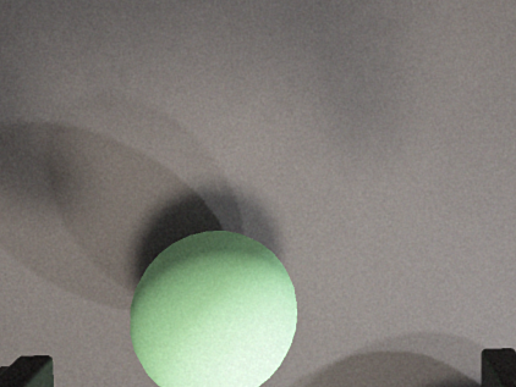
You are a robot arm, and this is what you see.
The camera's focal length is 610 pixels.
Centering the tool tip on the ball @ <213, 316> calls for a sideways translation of 1.4cm left.
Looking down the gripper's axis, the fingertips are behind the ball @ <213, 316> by 2.5cm.
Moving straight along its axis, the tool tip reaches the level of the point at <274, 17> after 6.0cm.
